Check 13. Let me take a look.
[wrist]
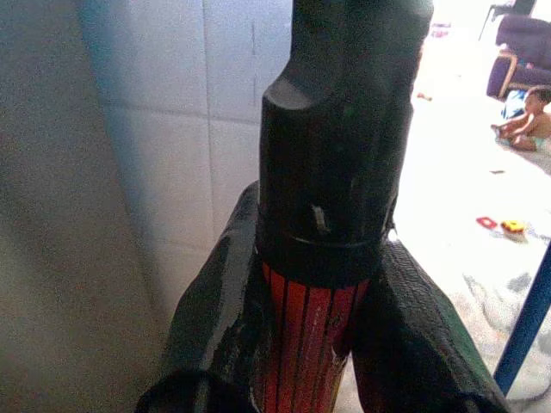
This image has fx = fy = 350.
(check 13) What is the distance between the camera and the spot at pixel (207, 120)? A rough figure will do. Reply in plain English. Roughly 46 cm from the viewpoint.
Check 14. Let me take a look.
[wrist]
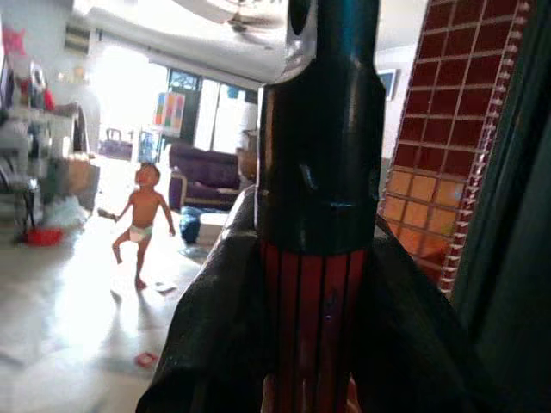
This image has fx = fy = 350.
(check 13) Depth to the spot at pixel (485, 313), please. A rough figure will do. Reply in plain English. The camera is 115 cm from the spot at pixel (485, 313).
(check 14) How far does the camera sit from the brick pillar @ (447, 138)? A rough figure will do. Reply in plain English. Roughly 58 cm.
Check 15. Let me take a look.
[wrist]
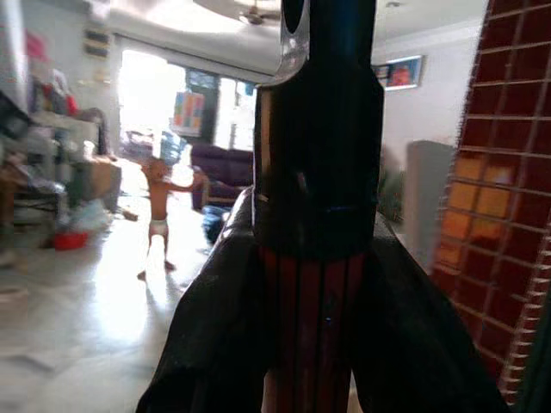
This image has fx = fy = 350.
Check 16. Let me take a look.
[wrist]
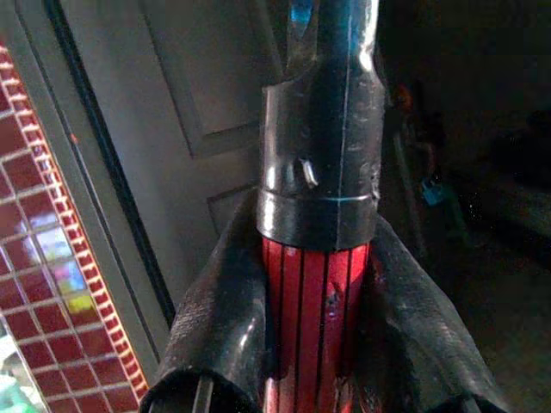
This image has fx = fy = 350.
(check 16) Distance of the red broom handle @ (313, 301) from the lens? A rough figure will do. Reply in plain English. 6 cm.
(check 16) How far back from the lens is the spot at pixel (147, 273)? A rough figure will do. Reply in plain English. It's 62 cm away.
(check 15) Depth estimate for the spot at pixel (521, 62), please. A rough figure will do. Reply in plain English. It's roughly 48 cm from the lens.
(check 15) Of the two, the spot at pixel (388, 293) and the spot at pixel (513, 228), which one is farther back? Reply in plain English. The spot at pixel (513, 228) sits farther back.
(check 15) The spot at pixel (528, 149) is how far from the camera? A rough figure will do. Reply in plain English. 49 cm.
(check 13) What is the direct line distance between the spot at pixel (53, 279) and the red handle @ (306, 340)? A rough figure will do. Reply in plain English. My estimate is 36 cm.
